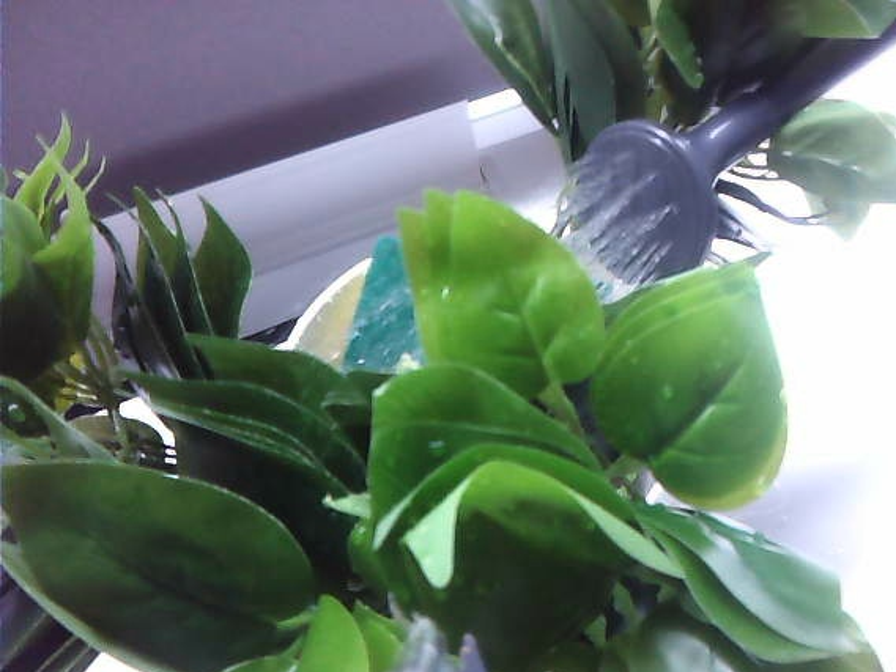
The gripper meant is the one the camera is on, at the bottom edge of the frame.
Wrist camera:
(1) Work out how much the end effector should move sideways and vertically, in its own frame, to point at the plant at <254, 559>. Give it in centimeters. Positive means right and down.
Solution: -4.4, 2.3
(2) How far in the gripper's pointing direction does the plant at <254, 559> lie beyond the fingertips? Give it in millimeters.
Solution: 44
